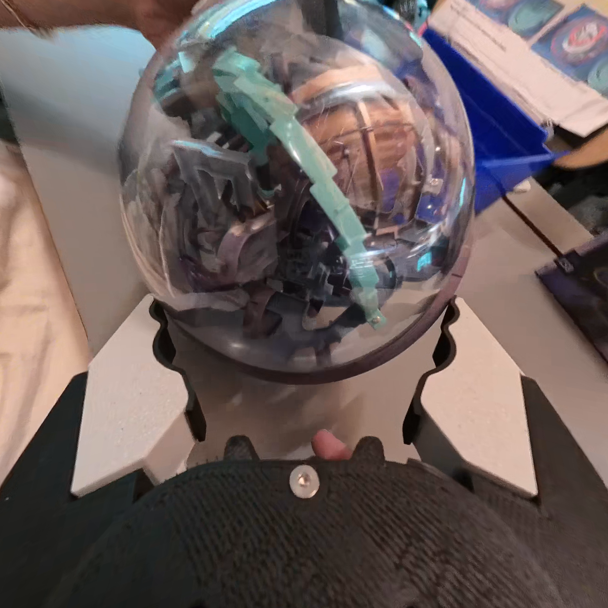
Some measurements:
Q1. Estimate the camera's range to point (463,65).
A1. 35.6 cm.

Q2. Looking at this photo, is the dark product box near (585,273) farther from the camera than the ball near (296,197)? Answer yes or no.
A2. Yes.

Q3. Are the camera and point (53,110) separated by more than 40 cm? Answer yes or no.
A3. No.

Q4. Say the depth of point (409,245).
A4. 9.1 cm.

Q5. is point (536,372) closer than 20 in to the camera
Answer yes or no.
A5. Yes.

